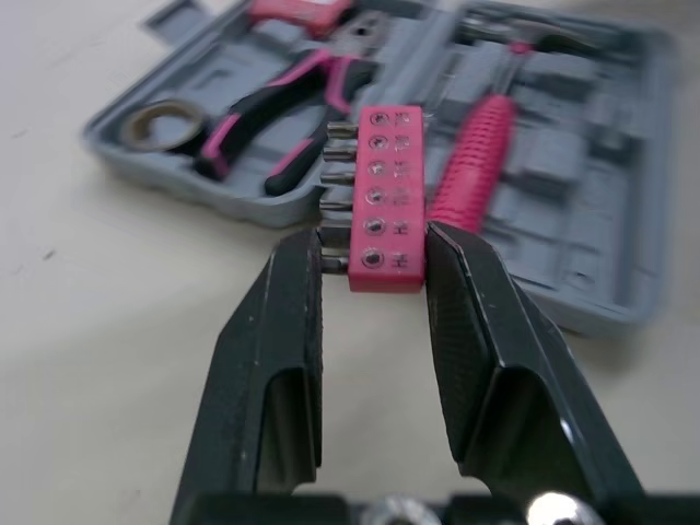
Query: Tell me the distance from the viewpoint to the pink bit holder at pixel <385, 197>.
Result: About 9.7 centimeters
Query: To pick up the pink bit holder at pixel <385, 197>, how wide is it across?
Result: About 1.6 centimeters
